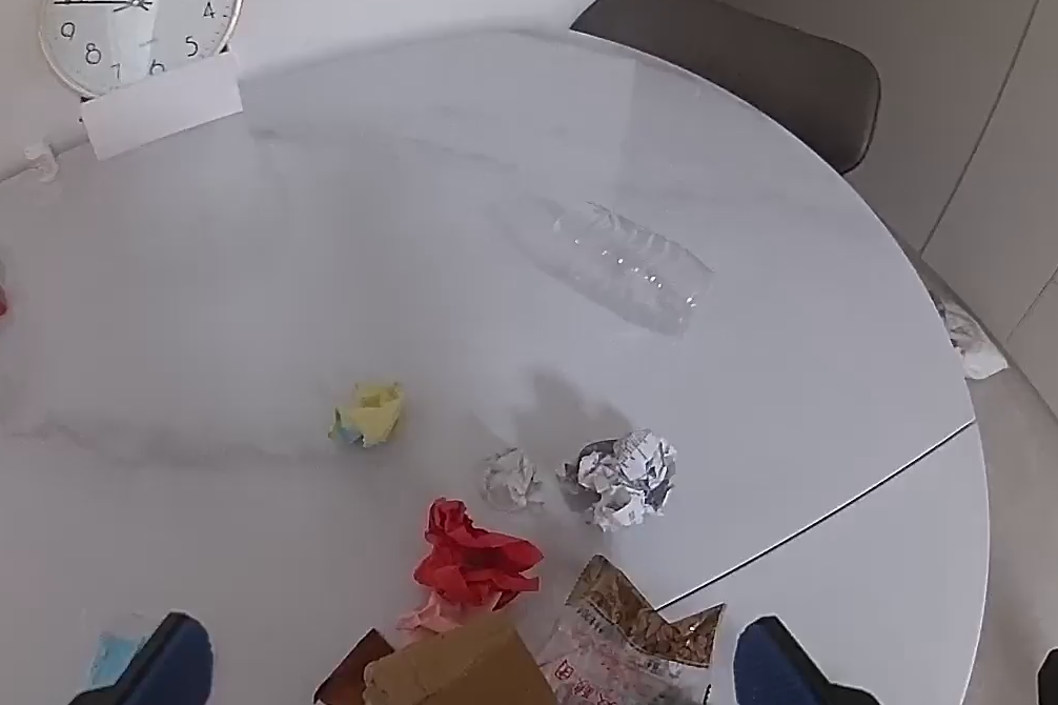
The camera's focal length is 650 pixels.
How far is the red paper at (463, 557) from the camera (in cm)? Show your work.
Real size ≈ 5.9 cm
Opposite edges: (426, 536), (523, 592)
Apparent size = √((523 − 426)² + (592 − 536)²) = 112 px
Depth = focal length × real size ÷ apparent size = 650 × 5.9 ÷ 112 = 34.2 cm
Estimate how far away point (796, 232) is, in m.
0.540
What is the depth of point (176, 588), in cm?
35.4
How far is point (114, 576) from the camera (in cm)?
35.6
